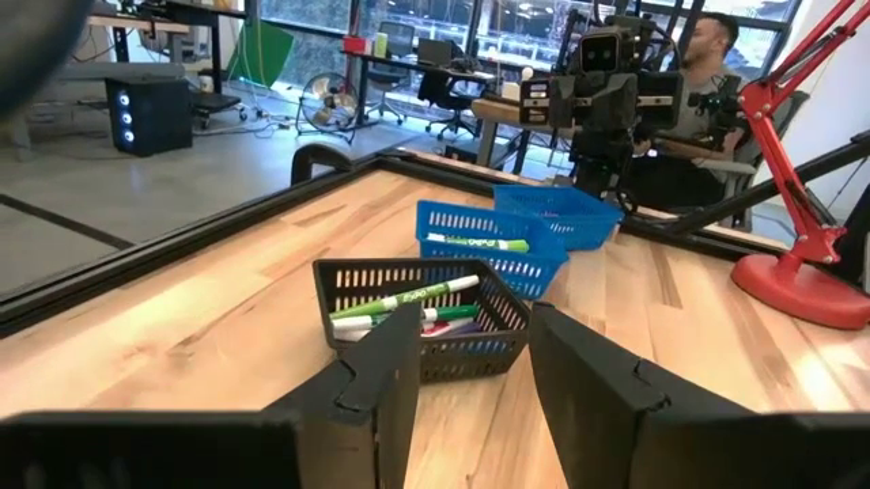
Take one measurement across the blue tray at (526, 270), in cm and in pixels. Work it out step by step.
Physical size ≈ 17.2 cm
Opposite edges: (417, 211), (558, 269)
Apparent size = √((558 - 417)² + (269 - 211)²) = 152 px
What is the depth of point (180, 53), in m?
3.629
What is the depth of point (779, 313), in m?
0.525
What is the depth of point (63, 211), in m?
2.244
